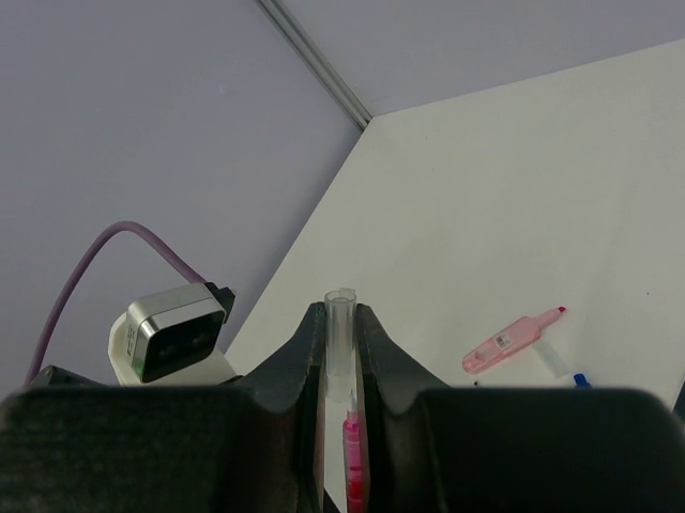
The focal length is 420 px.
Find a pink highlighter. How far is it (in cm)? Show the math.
Position in the image: (524, 331)
Endpoints: (465, 370), (562, 306)
Apparent span = √((562 − 465)² + (370 − 306)²) = 116 px
Actual span ≈ 11.6 cm
Distance from the camera = focal length × actual span ÷ apparent span = 420 × 11.6 ÷ 116 = 42.0 cm
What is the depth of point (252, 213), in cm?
80.8
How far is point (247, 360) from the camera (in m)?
0.708
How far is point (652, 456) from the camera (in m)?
0.031
